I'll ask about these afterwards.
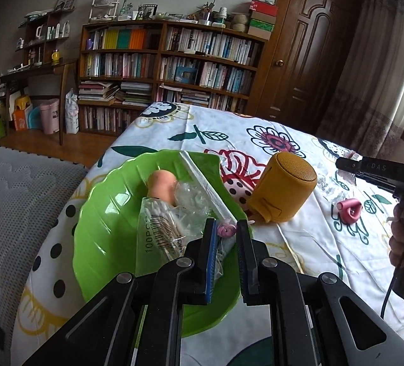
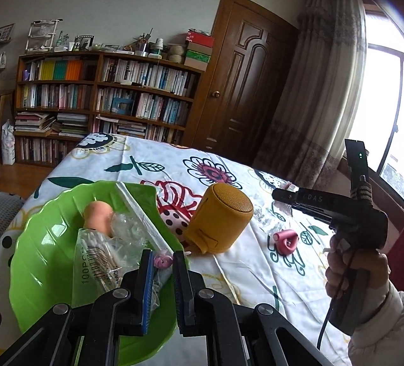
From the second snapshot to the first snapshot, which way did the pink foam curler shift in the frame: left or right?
Right.
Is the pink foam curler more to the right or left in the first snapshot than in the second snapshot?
Right.
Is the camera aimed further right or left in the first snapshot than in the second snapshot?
Left.
